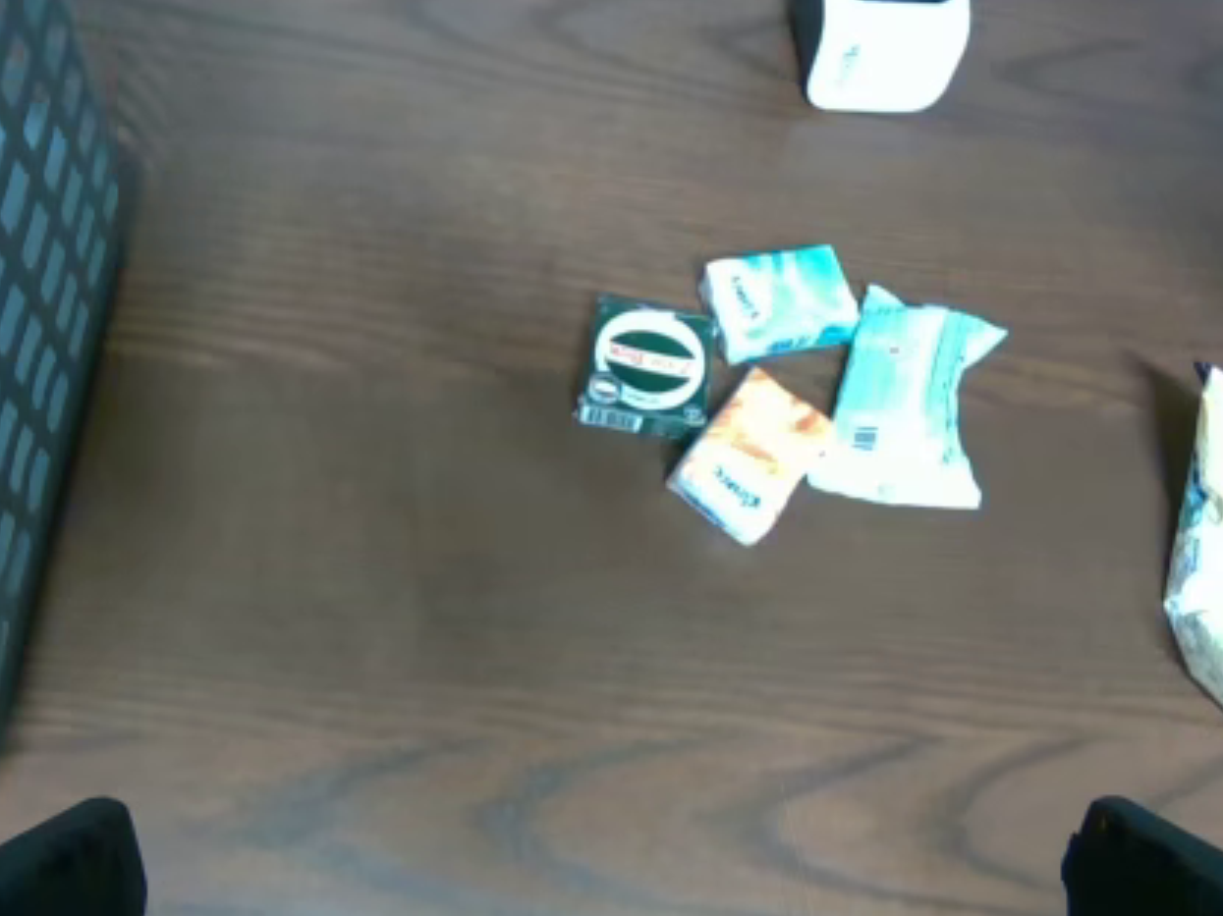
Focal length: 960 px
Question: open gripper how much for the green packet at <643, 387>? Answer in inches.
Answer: Around 2.3 in, I'd say.

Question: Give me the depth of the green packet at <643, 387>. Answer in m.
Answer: I'd estimate 0.475 m.

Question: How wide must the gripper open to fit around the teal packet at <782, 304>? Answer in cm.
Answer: Around 5.1 cm across.

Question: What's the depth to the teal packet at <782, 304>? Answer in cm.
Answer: Maybe 49.5 cm.

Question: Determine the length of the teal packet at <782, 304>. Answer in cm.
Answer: It comes to about 7.5 cm.

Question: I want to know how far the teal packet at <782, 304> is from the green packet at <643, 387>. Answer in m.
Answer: roughly 0.088 m

